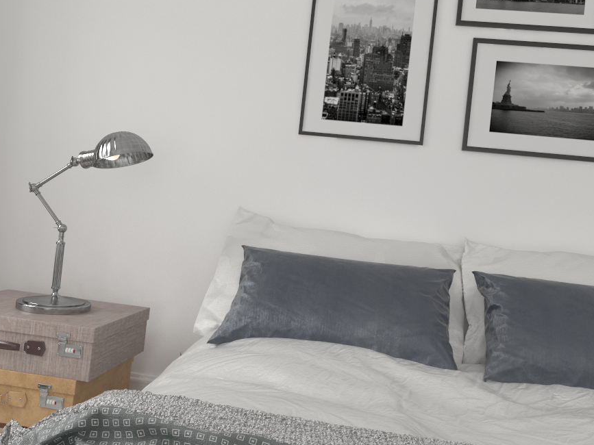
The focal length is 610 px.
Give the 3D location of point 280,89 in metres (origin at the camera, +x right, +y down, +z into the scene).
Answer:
(-0.07, -0.60, 2.71)

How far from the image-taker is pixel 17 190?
113 inches

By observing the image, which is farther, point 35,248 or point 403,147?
point 35,248

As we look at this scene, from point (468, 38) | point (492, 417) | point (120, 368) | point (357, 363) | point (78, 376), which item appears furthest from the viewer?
point (468, 38)

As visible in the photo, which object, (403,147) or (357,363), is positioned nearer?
(357,363)

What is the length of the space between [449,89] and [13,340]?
198 centimetres

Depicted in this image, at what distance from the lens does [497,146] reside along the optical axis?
259 centimetres

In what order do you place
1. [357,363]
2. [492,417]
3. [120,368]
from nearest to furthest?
[492,417], [357,363], [120,368]

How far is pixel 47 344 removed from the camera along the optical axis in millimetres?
2093

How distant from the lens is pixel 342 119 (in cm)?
267

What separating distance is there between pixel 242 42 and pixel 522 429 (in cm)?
196

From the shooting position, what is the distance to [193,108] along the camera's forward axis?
9.06ft

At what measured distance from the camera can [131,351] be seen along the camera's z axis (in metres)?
2.44

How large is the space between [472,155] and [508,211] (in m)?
0.28

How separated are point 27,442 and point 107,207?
5.98ft

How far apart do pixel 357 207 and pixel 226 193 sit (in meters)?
0.60

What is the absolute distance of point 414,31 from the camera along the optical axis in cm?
263

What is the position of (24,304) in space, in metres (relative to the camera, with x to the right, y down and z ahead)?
(-1.00, 0.30, 2.23)

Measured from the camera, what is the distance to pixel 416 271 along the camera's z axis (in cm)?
219

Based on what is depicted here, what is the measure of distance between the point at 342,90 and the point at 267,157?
45 centimetres

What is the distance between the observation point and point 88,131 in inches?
111

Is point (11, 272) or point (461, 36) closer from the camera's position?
point (461, 36)

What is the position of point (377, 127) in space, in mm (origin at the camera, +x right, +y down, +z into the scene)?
(354, -415, 2649)
